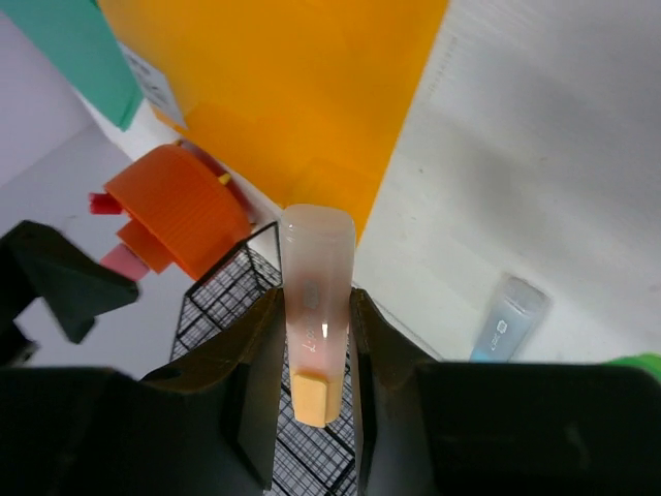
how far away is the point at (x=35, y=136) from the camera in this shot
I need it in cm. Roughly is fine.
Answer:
Roughly 73 centimeters from the viewpoint.
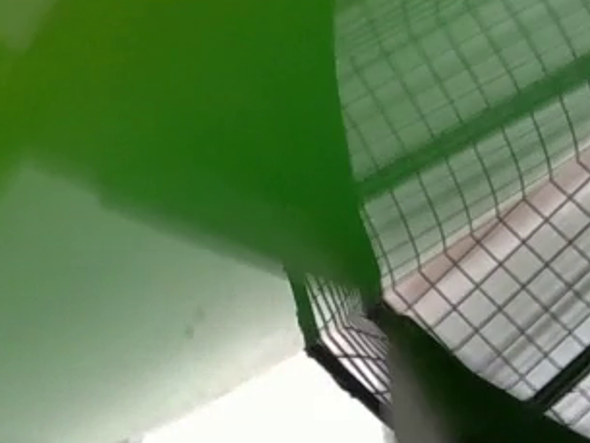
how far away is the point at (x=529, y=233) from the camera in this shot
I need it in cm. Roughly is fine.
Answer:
Roughly 34 centimeters from the viewpoint.
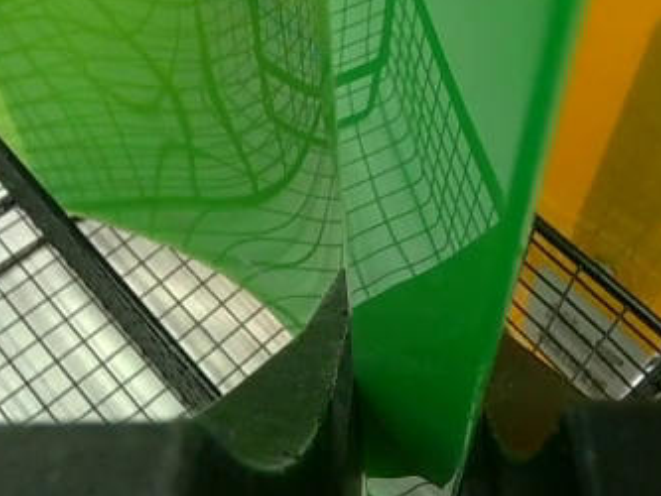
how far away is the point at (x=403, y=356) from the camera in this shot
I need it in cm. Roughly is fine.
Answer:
Roughly 9 centimeters from the viewpoint.
